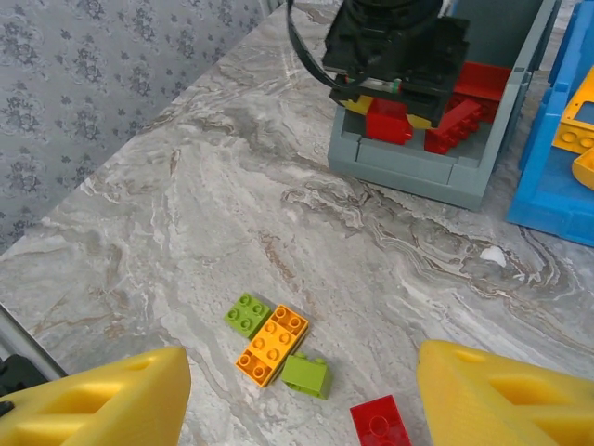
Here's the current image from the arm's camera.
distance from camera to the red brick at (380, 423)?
24.5 cm
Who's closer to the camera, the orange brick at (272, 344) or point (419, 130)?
The orange brick at (272, 344)
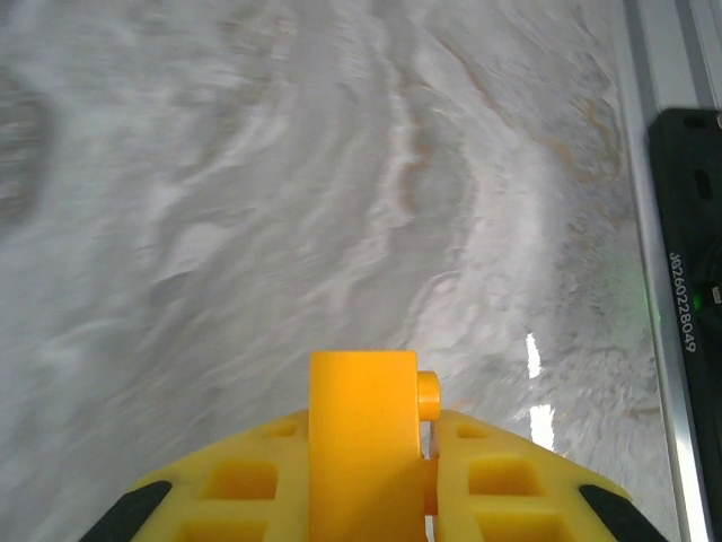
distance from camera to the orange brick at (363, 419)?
7.1 cm
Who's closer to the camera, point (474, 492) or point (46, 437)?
Point (474, 492)
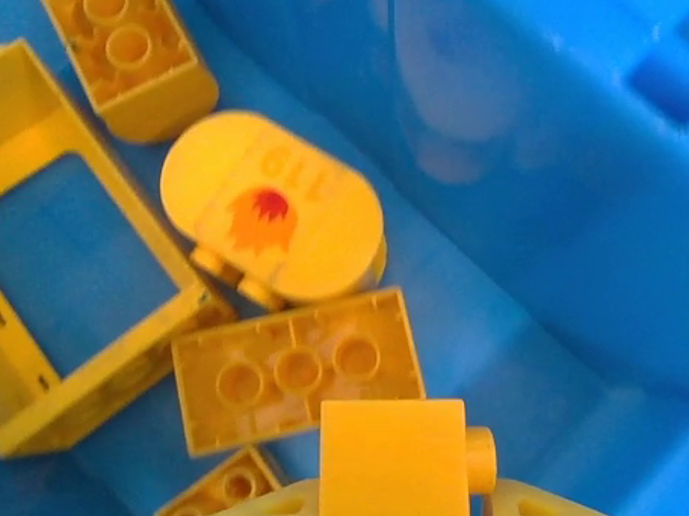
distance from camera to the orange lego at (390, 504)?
6.9 cm
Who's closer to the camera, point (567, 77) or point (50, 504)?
Point (567, 77)
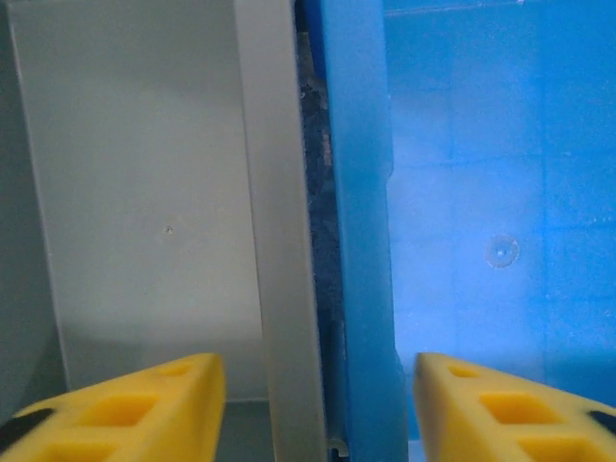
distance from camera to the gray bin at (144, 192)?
18.6 cm
